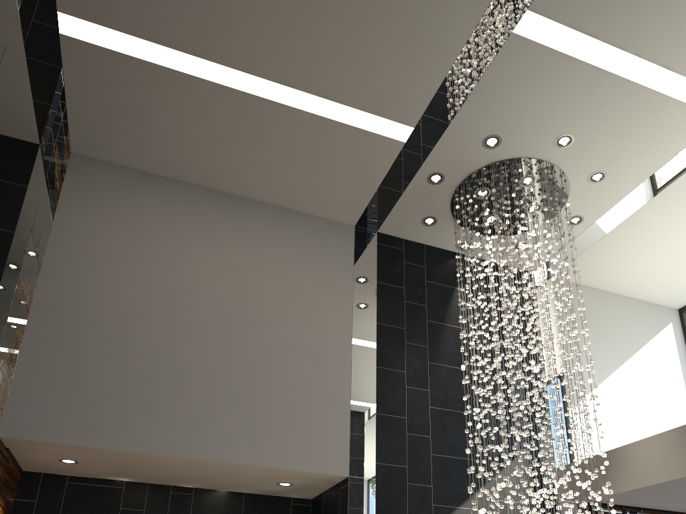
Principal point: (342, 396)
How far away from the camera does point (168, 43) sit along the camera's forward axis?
4.91 metres

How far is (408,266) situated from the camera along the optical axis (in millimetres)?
7162

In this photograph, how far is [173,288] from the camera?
19.6 feet

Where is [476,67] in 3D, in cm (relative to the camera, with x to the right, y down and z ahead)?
(117, -286, 505)

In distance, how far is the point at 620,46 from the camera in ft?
15.8

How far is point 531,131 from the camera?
567 cm

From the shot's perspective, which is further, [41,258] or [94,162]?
[94,162]

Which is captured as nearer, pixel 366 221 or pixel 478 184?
pixel 478 184

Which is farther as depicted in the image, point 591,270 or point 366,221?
point 591,270

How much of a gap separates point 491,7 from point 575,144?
1.80 metres

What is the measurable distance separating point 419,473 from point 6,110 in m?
5.49

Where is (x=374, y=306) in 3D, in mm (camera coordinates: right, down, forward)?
(365, -1050, 6776)

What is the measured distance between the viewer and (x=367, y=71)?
16.7 feet

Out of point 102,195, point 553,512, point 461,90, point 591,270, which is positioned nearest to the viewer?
point 461,90

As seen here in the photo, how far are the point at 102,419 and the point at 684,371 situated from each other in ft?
25.4

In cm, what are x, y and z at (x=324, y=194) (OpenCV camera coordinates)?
(-21, -229, 658)

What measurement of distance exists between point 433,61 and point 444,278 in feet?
9.03

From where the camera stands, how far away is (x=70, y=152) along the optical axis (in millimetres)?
6084

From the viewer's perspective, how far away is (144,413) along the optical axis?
5431mm

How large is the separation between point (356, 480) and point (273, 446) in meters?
0.93

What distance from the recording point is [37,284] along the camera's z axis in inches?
216

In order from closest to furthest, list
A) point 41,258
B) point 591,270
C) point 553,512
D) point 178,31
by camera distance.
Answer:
1. point 178,31
2. point 41,258
3. point 553,512
4. point 591,270

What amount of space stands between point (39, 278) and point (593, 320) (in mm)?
6836
